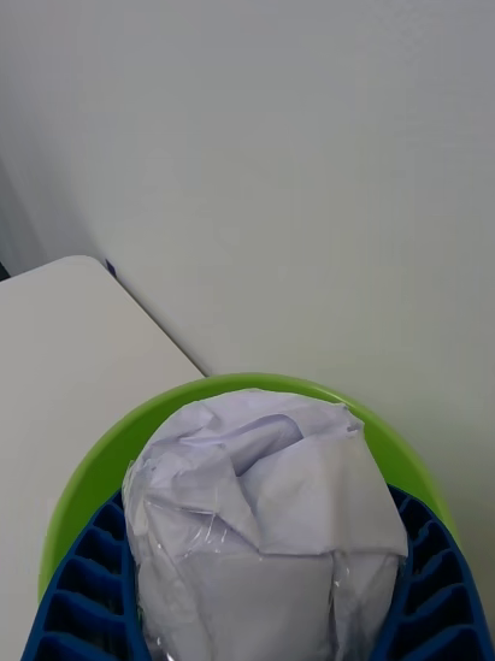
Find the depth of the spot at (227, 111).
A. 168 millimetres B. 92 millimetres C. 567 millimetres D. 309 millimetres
D.
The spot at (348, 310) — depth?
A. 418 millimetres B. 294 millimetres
B.
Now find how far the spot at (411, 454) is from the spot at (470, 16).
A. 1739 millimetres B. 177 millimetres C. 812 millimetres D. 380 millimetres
B.
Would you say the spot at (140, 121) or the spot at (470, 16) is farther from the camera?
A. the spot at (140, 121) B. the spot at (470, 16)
A.
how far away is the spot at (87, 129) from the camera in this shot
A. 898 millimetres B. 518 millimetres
B.
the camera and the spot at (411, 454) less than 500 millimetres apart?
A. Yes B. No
A.
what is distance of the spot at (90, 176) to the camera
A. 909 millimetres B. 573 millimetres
B.
